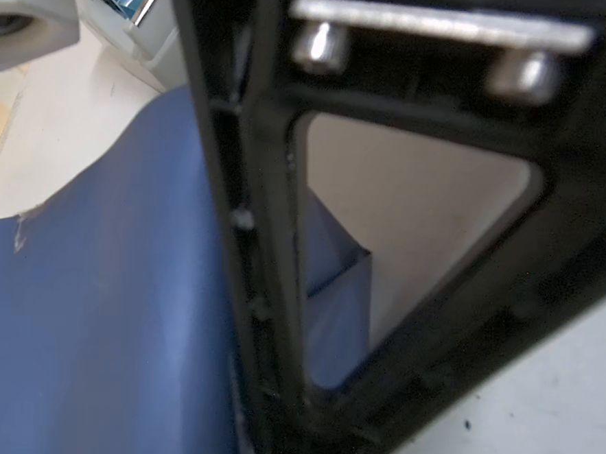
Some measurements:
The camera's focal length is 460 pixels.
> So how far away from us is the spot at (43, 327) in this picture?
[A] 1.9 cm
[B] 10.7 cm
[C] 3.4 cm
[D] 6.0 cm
B
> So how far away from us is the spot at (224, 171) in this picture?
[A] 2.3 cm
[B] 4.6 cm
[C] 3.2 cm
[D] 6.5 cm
D
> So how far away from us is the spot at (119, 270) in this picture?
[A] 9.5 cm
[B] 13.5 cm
A
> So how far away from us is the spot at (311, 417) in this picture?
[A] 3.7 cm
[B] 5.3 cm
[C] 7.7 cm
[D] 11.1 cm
C
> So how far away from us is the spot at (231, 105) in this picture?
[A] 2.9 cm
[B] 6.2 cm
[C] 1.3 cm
B
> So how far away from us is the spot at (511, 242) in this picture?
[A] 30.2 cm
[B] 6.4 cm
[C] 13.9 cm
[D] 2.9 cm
B
